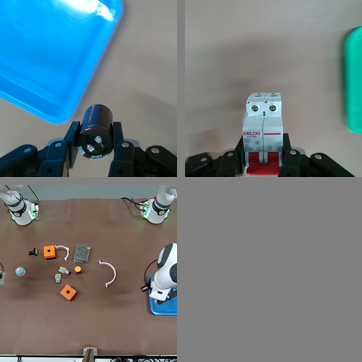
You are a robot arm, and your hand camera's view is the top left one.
From end to end, how long is the capacitor at (x=95, y=132) (centimetres)? -> Around 5.2 cm.
Need depth of the capacitor at (x=95, y=132) from the camera. (in centimetres) -> Around 13.4 cm.
Does the capacitor at (x=95, y=132) stretch wider than 4 cm? Return a boolean. -> False
